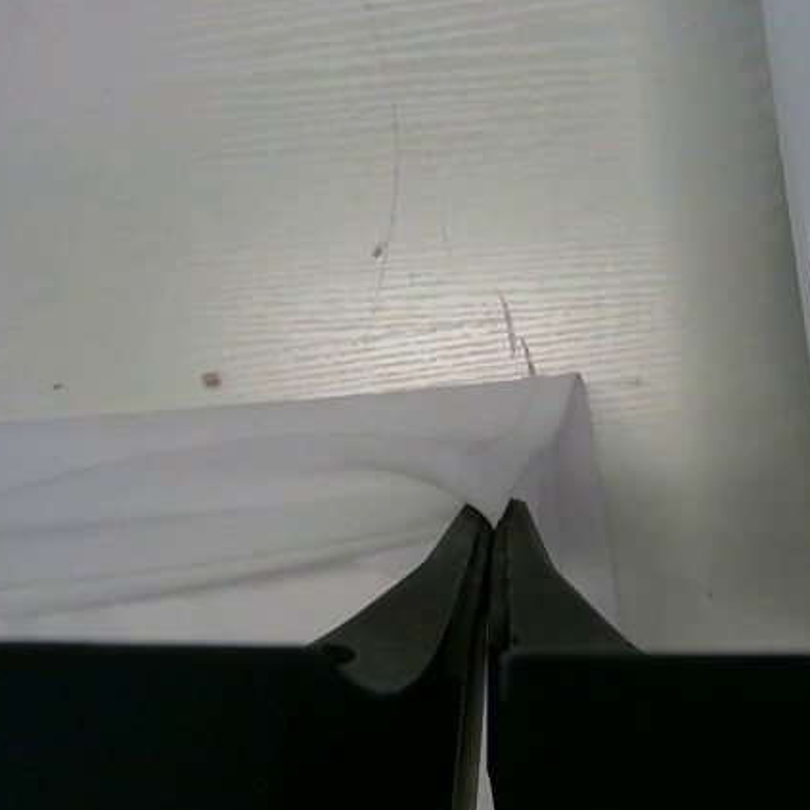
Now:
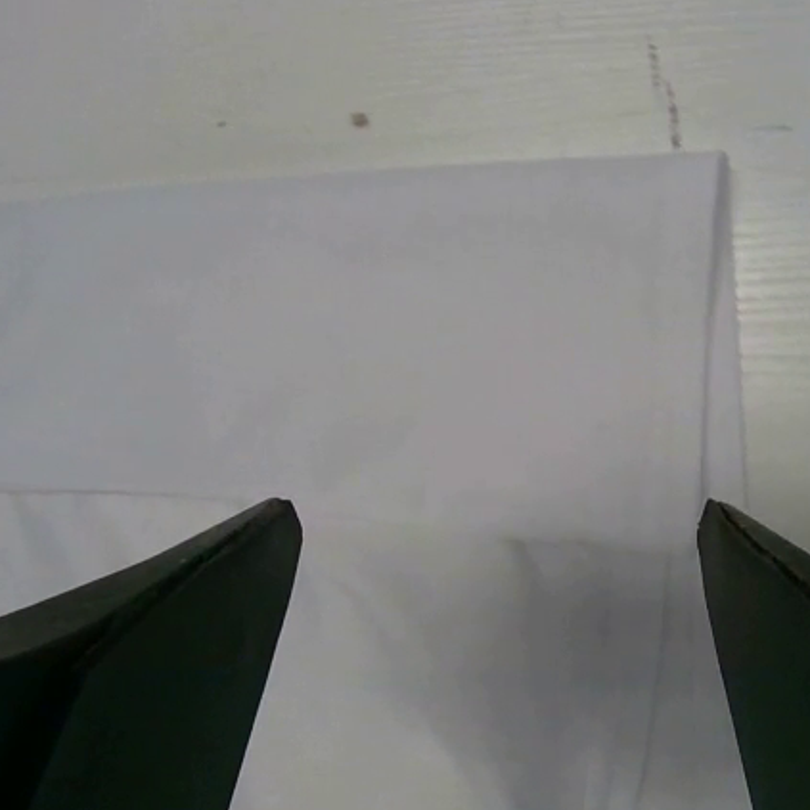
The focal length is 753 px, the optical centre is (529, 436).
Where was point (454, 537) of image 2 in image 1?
hidden
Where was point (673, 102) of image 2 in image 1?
[530, 360]
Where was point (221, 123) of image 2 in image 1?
[57, 385]
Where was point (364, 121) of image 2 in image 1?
[216, 381]
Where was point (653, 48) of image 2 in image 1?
[507, 309]
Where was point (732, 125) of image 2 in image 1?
[588, 381]
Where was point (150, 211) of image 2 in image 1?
out of view
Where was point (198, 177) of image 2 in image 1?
[34, 443]
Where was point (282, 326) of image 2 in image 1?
[142, 598]
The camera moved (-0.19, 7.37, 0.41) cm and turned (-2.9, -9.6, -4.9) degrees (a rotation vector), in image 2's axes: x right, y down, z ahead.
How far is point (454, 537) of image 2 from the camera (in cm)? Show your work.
Same point in image 1: hidden, so can't triangulate
Estimated depth ~ 26.8 cm
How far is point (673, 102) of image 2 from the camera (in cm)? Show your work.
Same point in image 1: (530, 360)
Lens distortion: small
With the camera's turn undone = (530, 360) rotated by (2.9, 9.6, 4.9) degrees = (666, 326)
Parallax in y = 326 - 102 = 224 px
Pixels from centre = 326 - 436 = -110 px
Depth = (focal length * move down - pixels from centre * move ahead) / parallax = (753 * 7.37 - (-110) * 0.41) / 224 = (5549.61 - (-45.1)) / 224 = 5594.71 / 224 = 25.0 cm
